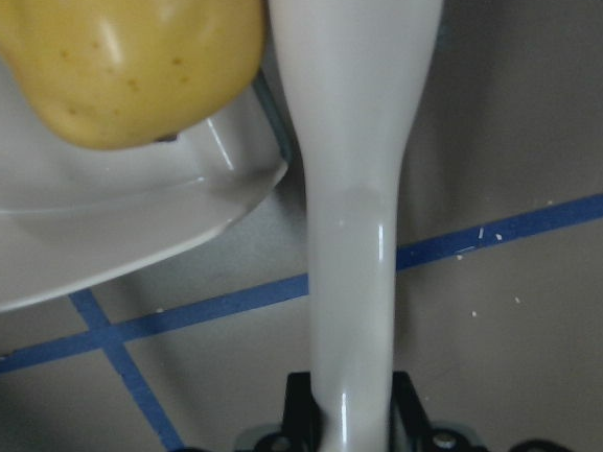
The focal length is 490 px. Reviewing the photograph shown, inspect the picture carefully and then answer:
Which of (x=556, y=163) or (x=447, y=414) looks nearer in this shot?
(x=556, y=163)

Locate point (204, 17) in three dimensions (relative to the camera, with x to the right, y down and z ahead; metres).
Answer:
(-0.021, -0.045, 0.106)

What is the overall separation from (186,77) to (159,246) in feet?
0.23

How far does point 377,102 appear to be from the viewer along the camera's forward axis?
0.384 feet

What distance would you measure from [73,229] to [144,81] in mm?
86

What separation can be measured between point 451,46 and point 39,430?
0.24m

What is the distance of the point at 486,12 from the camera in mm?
145

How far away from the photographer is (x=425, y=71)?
0.12 meters

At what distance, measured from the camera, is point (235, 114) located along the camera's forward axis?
158 millimetres

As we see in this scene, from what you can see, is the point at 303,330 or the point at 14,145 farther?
the point at 303,330

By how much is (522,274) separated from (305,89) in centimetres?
11.8

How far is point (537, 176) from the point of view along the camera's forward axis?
6.57 inches

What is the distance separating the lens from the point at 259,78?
0.506ft

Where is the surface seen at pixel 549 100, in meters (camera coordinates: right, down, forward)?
(0.080, -0.041, 0.155)

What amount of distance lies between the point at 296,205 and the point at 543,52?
0.09 m

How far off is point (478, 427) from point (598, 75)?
0.515 feet

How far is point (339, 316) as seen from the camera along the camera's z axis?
132 millimetres

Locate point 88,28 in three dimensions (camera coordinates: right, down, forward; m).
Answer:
(-0.045, -0.042, 0.103)

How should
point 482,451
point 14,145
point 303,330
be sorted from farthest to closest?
point 303,330 → point 14,145 → point 482,451

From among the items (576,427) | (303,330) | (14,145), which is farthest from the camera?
(576,427)

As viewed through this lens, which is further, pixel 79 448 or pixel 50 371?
pixel 79 448

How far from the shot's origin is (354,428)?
0.14 m

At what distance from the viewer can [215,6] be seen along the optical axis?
106 millimetres
